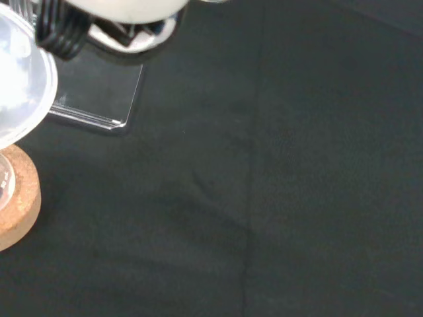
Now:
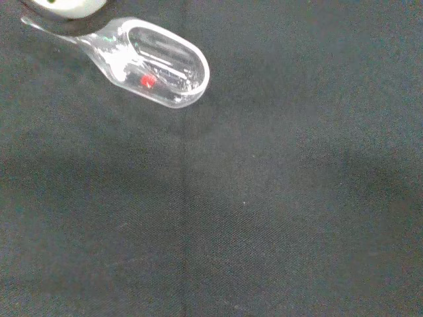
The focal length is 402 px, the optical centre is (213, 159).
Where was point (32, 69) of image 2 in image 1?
[171, 138]
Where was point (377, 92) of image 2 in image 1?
[361, 188]
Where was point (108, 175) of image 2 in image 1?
[211, 210]
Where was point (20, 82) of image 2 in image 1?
[165, 146]
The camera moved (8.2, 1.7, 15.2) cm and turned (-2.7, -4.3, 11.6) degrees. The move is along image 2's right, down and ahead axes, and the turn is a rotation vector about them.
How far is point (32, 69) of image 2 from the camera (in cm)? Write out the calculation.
Same point in image 1: (171, 138)
Lens distortion: small
Corrected for the turn = (171, 138) rotated by (2.7, 4.3, -11.6) degrees = (196, 125)
Shift in x = 196 - 32 = 164 px
Pixels from centre = 196 - 213 = -17 px
Depth = (focal length * move right - pixels from centre * move ahead) / shift = (402 * 8.2 - (-17) * 15.2) / 164 = (3296.4 - (-258.4)) / 164 = 3554.8 / 164 = 21.7 cm
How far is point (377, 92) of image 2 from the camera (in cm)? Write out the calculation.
Same point in image 1: (361, 188)
Lens distortion: small
Corrected for the turn = (361, 188) rotated by (2.7, 4.3, -11.6) degrees = (397, 135)
Shift in y = 135 - 92 = 43 px
Pixels from centre = 135 - 159 = -24 px
Depth = (focal length * move down - pixels from centre * move ahead) / shift = (402 * 1.7 - (-24) * 15.2) / 43 = (683.4 - (-364.8)) / 43 = 1048.2 / 43 = 24.4 cm
